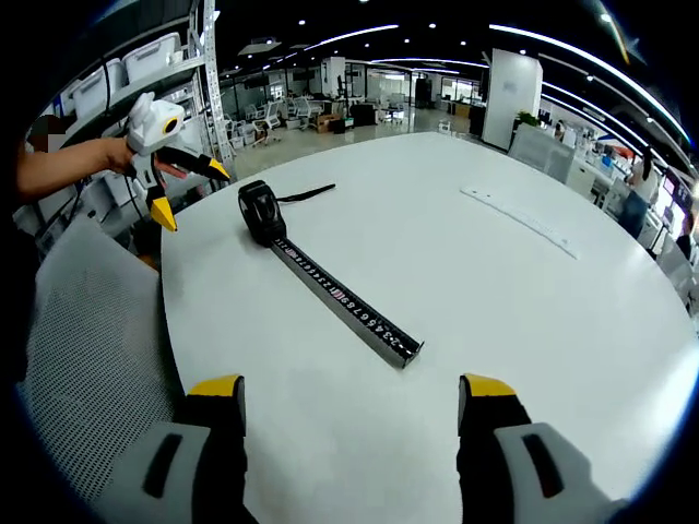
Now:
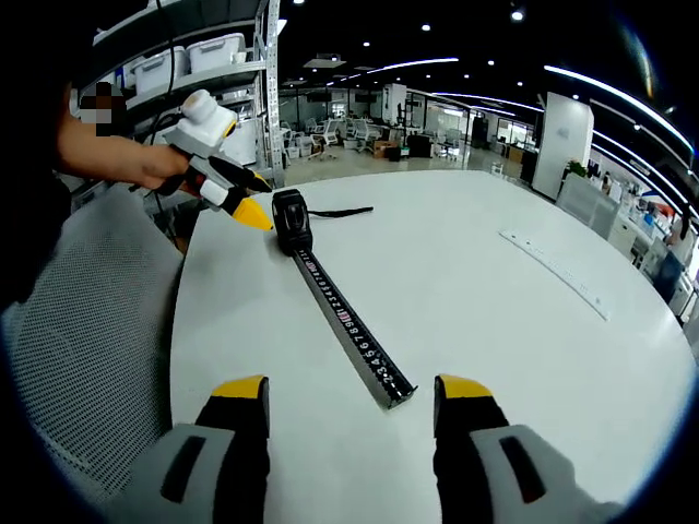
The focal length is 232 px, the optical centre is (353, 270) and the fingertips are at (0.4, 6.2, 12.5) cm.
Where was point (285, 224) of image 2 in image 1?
[257, 217]
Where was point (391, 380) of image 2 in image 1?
[398, 342]
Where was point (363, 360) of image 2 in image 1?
[368, 330]
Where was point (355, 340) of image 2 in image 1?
[355, 313]
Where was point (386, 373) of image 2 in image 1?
[391, 337]
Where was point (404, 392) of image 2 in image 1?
[413, 349]
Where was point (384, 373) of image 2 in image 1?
[390, 337]
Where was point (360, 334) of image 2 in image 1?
[358, 307]
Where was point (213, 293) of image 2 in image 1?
[199, 301]
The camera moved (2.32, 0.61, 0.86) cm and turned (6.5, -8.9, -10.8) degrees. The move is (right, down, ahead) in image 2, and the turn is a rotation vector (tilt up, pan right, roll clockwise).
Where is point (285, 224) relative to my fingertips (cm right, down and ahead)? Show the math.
In image 1: (257, 217)
Lens distortion: too large to triangulate
Depth ≈ 31.3 cm
Right of the camera ≈ -9.6 cm
Down from the camera ≈ -6.4 cm
Offset = (right, down, depth) - fingertips = (-9.6, -6.4, 31.3) - (0.4, 6.2, 12.5) = (-10.0, -12.6, 18.8) cm
Between the fingers? no
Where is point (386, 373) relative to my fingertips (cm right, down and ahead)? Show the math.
In image 1: (391, 337)
Lens distortion: small
Without the rotation = (391, 337) rotated by (-6.5, 8.9, 10.8) degrees = (414, 380)
Disparity in x = 414 - 386 = 28 px
Pixels from centre = 414 - 353 = 61 px
Depth = (focal length · move right - pixels from centre · move ahead) / disparity = (232 · 2.32 - 61 · 0.86) / 28 = (538.24 - 52.46) / 28 = 485.78 / 28 = 17.3 cm
Right of the camera ≈ 2.6 cm
Down from the camera ≈ 8.4 cm
Offset = (right, down, depth) - fingertips = (2.6, 8.4, 17.3) - (0.4, 6.2, 12.5) = (2.2, 2.2, 4.8) cm
Between the fingers? no
